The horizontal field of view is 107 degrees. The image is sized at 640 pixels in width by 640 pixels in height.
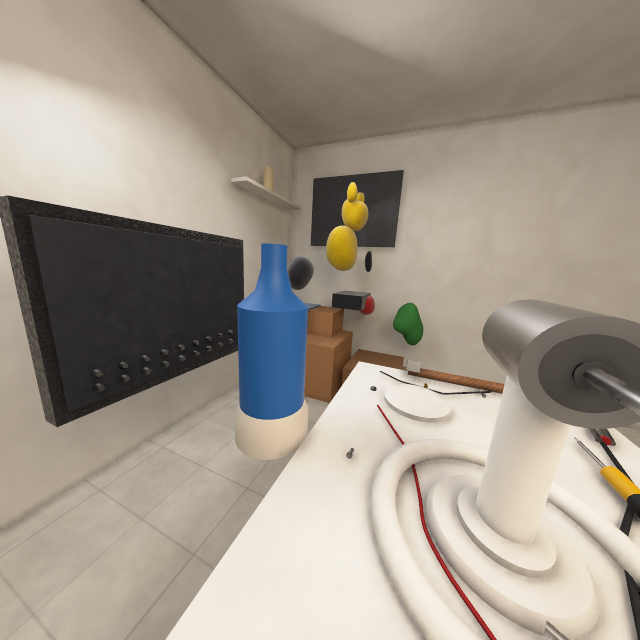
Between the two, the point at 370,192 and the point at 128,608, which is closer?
the point at 128,608

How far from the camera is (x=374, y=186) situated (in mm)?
2505

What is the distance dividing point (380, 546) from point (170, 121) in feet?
7.382

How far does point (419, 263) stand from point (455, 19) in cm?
163.0

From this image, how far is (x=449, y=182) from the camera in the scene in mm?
2272

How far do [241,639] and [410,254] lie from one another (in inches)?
106.13

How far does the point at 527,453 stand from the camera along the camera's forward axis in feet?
1.242

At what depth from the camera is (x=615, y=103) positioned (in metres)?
1.787

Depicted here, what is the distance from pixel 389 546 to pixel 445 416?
0.526 metres

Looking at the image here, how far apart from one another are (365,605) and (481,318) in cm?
258.5

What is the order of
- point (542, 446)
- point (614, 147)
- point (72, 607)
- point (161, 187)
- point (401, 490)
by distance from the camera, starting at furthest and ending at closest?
1. point (614, 147)
2. point (161, 187)
3. point (72, 607)
4. point (401, 490)
5. point (542, 446)

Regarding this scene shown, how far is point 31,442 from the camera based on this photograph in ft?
3.658

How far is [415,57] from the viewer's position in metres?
1.523

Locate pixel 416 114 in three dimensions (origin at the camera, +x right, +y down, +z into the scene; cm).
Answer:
(84.9, -180.8, 206.9)

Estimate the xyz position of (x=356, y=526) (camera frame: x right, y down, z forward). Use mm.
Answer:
(73, 411, 468)

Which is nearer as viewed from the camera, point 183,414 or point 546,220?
point 183,414

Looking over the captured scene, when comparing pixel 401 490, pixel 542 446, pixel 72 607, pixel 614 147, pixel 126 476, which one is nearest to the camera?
pixel 542 446

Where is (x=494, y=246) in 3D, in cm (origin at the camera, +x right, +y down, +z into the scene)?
(165.2, -69.6, 222.6)

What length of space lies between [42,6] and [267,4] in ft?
3.267

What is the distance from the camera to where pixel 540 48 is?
141.8cm

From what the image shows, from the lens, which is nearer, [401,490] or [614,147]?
[401,490]

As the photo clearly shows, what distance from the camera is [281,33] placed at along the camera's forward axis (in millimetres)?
1415

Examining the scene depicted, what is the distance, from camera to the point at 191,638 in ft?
1.043
